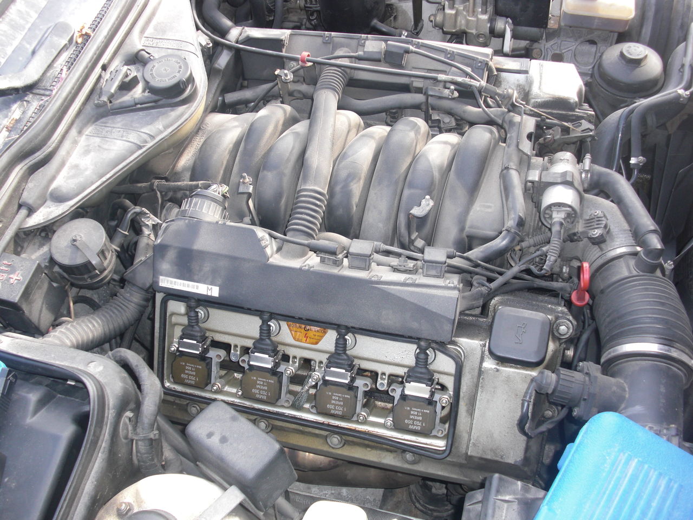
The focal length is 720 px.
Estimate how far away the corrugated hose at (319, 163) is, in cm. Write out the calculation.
Endpoints: (335, 67), (297, 258)
Physical size ≈ 25.1 cm
Size in the image = √((335 - 297)² + (258 - 67)²) = 195 px
Depth = focal length · physical size / size in the image = 720 · 25.1 / 195 = 92.7 cm
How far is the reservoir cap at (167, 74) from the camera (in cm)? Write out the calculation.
Endpoints: (142, 76), (192, 76)
Physical size ≈ 6.9 cm
Size in the image = 192 - 142 = 50 px
Depth = focal length · physical size / size in the image = 720 · 6.9 / 50 = 99.4 cm
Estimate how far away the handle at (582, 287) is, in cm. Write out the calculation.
Endpoints: (588, 262), (574, 305)
Physical size ≈ 5.2 cm
Size in the image = √((588 - 574)² + (305 - 262)²) = 45 px
Depth = focal length · physical size / size in the image = 720 · 5.2 / 45 = 83.2 cm
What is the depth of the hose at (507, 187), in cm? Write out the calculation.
Endpoints: (522, 117), (482, 261)
Physical size ≈ 19.5 cm
Size in the image = √((522 - 482)² + (261 - 117)²) = 149 px
Depth = focal length · physical size / size in the image = 720 · 19.5 / 149 = 94.2 cm
